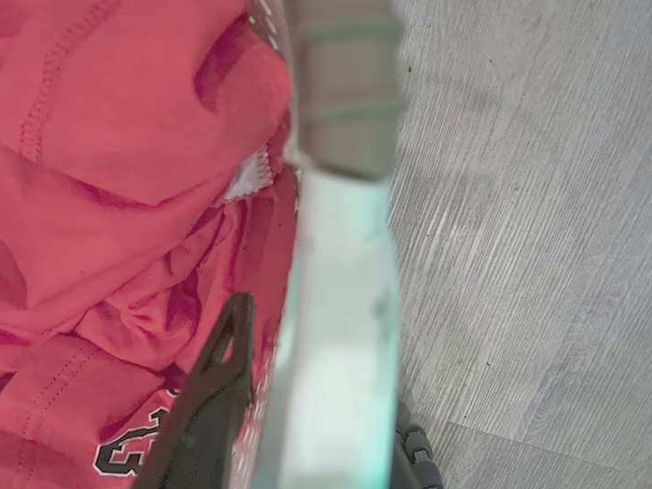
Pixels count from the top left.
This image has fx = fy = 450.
Judging from the image, how far is the surface at column 557, row 265 from the surface at column 239, row 265? Reply in plain English.
As the crow flies, the surface at column 557, row 265 to the surface at column 239, row 265 is 347 millimeters.
Judging from the image, how far is the surface at column 428, row 305 from the surface at column 96, row 344? Reply in plain English.
As the crow flies, the surface at column 428, row 305 to the surface at column 96, row 344 is 330 millimeters.
Judging from the image, how far is the surface at column 216, row 63 from the surface at column 192, row 305? Reply in plain English.
As the crow flies, the surface at column 216, row 63 to the surface at column 192, row 305 is 97 millimeters.
Is the surface at column 192, row 305 farther from the camera than the surface at column 428, row 305, or is it the other way around? Reply in plain English.
Comparing the surface at column 192, row 305 with the surface at column 428, row 305, the object at greater depth is the surface at column 428, row 305.
